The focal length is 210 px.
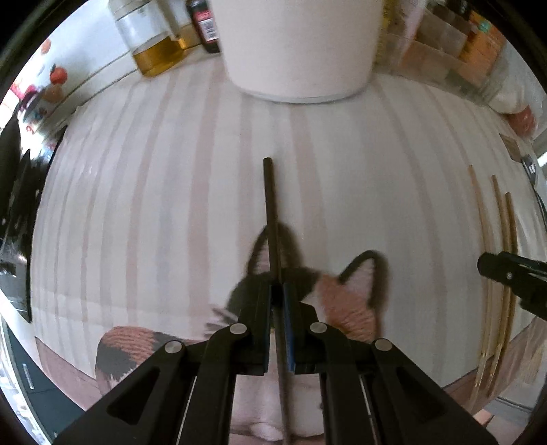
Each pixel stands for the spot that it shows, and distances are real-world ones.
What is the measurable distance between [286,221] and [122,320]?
0.565ft

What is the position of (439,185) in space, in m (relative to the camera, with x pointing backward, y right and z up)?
(-0.149, 0.152, 0.044)

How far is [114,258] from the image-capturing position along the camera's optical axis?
0.154m

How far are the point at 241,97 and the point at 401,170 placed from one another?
0.175 metres

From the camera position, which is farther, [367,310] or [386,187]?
[386,187]

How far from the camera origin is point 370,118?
6.70 inches

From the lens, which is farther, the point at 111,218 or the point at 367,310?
the point at 111,218

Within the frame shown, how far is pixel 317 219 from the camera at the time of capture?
0.495 ft

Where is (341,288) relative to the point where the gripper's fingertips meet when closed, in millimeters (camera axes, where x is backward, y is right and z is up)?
(-7, 45, -4)

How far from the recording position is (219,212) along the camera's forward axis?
0.158 metres

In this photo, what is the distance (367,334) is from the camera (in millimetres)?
127

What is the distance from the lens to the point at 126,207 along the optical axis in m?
0.166

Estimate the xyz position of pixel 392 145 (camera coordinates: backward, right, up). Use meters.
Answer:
(-0.161, 0.109, 0.081)

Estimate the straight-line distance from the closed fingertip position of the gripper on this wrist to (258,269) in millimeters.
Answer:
21

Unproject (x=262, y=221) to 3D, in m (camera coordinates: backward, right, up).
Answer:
(-0.154, -0.010, 0.008)

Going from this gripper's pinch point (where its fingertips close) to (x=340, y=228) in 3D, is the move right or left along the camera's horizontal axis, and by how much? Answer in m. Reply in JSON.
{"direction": "right", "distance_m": 0.047}

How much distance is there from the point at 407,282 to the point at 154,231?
0.208m

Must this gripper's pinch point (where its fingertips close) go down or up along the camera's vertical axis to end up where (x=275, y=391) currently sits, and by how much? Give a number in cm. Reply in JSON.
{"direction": "down", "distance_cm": 8.2}

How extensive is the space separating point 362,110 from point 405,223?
121 mm

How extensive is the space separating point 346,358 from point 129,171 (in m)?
0.240

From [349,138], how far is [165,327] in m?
0.223

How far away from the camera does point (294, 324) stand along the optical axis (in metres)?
0.082

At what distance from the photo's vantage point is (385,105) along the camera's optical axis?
17.4 cm

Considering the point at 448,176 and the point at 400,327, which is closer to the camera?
the point at 400,327

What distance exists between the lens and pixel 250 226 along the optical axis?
0.154 meters
